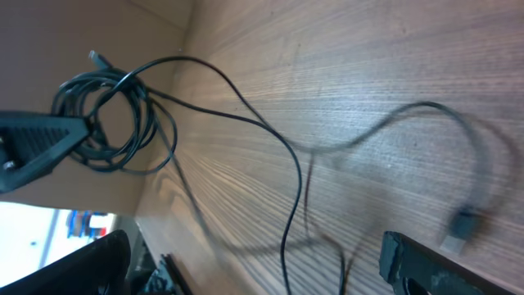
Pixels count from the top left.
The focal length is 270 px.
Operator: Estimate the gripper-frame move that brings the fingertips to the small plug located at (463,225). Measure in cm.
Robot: In gripper coordinates, the offset from the fingertips to the small plug located at (463,225) is 13.9 centimeters right, 5.2 centimeters down and 7.0 centimeters forward.
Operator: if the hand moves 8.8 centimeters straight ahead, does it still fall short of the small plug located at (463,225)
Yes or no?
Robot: no
